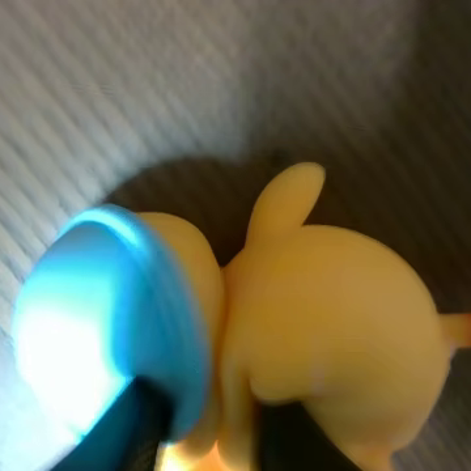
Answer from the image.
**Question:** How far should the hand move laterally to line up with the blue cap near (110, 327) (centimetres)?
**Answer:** 1.7 centimetres left

